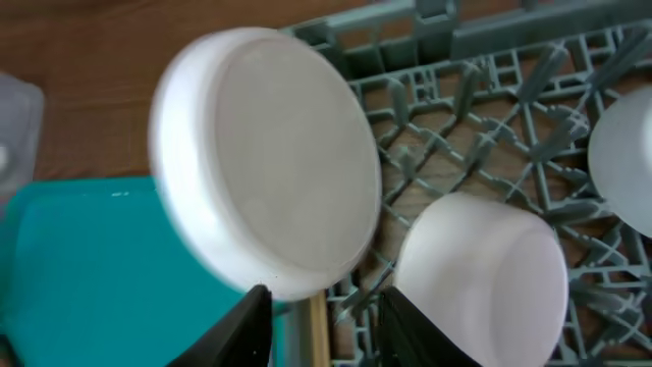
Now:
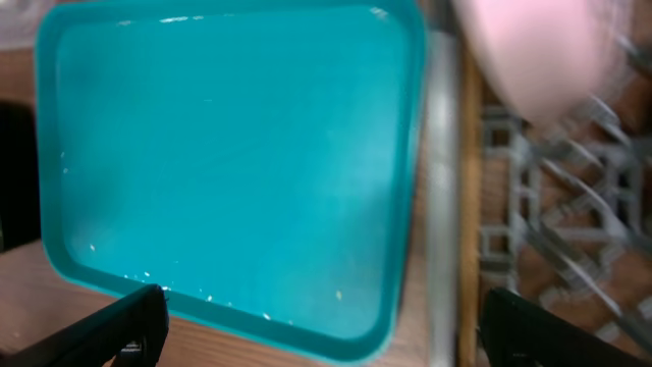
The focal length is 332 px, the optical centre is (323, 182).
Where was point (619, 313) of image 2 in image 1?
out of view
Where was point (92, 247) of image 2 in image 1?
out of view
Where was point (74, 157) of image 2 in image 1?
[18, 310]
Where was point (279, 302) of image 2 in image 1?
out of view
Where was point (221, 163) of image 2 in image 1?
[145, 313]
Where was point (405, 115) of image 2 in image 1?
hidden
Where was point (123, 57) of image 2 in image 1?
[77, 224]
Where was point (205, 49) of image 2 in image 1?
[140, 220]
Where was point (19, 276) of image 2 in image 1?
out of view
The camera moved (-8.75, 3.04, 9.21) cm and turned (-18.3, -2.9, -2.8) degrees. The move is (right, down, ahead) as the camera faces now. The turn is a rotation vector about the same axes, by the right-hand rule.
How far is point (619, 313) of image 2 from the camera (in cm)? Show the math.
Match in image 1: out of view, so can't triangulate
Depth: about 20.4 cm
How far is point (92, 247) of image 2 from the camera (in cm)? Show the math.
Match in image 1: out of view, so can't triangulate
Depth: about 37.7 cm
